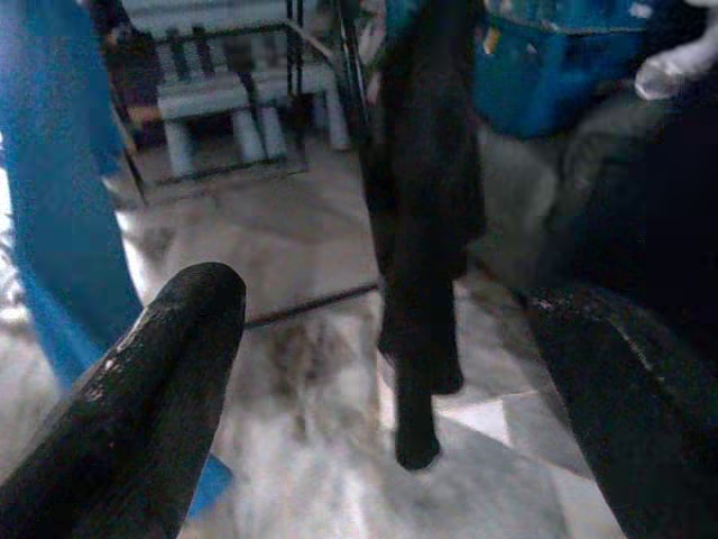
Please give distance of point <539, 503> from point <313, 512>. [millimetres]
Around 369 millimetres.
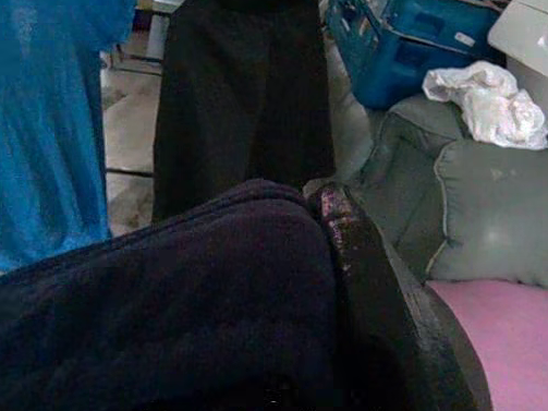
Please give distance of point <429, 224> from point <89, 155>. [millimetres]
Around 637 millimetres.
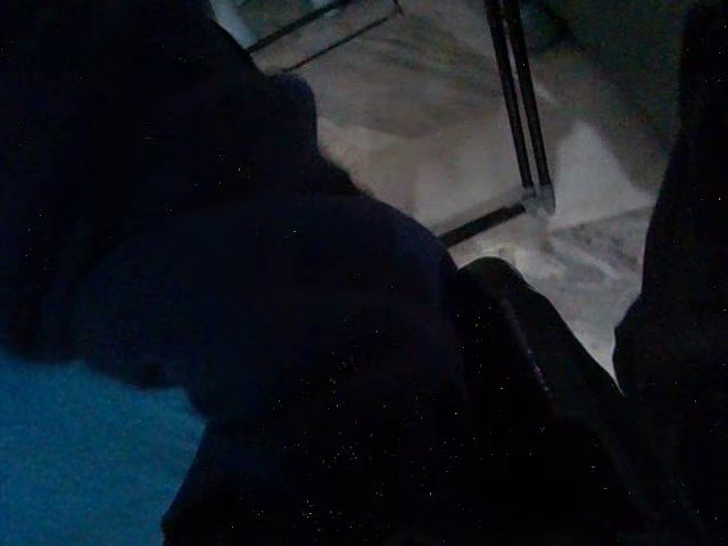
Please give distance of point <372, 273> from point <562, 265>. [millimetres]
Around 744 millimetres.
